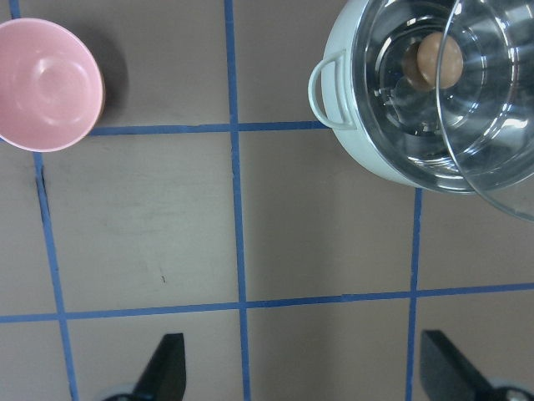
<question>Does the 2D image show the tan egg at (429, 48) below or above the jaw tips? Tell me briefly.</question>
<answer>The tan egg at (429, 48) appears above the jaw tips in the 2D image.</answer>
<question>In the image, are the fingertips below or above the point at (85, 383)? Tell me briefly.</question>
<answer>In the image, the fingertips are above the point at (85, 383).</answer>
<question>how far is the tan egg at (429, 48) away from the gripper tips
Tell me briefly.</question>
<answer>approx 36.1cm</answer>
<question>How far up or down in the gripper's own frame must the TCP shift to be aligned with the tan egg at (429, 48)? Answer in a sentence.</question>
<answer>Go 19.2cm up.</answer>
